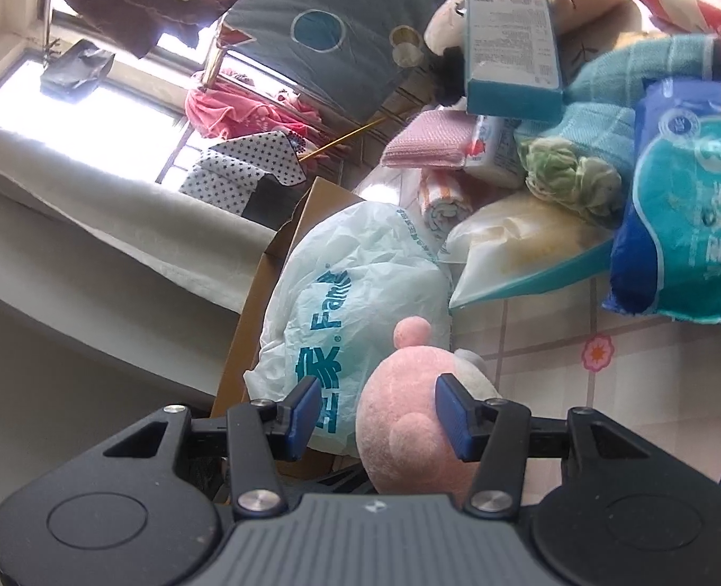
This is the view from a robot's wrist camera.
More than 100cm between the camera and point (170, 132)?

yep

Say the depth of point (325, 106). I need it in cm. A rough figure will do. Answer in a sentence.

The camera is 177cm from point (325, 106).

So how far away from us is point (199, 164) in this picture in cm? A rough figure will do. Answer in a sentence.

That's 126cm.

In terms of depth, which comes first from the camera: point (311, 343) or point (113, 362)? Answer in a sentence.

Point (311, 343) is in front.

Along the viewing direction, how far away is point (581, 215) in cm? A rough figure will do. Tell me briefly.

20cm from the camera.

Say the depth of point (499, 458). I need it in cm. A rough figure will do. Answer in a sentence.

I'd estimate 7cm.

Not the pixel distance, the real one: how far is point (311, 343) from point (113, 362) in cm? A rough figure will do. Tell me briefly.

Somewhere around 97cm.

